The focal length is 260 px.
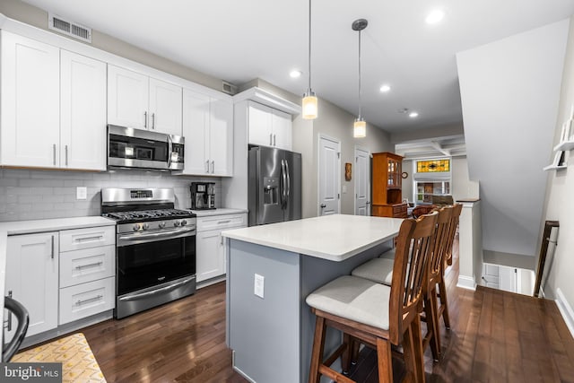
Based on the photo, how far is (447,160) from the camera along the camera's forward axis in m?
10.4

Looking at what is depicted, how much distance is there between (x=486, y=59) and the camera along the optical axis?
9.55ft

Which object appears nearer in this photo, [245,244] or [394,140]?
[245,244]

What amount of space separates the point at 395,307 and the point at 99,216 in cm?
296

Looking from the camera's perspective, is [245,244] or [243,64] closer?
[245,244]

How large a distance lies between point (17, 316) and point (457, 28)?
3.59 metres

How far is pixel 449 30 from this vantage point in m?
2.60

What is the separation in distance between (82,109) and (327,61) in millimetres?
2693

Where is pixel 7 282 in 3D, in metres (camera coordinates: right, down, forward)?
(-2.06, 0.67, 1.93)

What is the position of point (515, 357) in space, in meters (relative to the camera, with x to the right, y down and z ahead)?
(1.63, 1.18, 1.87)

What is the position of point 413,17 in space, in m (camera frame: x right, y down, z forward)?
(1.15, -1.59, 2.40)

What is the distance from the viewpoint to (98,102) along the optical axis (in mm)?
2562

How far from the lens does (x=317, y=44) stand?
9.41 feet

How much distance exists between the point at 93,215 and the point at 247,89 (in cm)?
254

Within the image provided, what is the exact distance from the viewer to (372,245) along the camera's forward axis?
4.87 ft

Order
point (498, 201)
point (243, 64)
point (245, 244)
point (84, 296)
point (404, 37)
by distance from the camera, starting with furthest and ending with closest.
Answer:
point (498, 201) → point (243, 64) → point (404, 37) → point (84, 296) → point (245, 244)

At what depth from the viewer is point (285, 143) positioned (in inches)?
164

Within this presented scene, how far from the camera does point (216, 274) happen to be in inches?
129

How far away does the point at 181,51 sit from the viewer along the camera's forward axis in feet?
9.98

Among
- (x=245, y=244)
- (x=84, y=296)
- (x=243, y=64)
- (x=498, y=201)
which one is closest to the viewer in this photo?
(x=245, y=244)

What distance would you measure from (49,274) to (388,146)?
277 inches

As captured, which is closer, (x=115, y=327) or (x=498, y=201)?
(x=115, y=327)

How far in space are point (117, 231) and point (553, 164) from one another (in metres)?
4.52
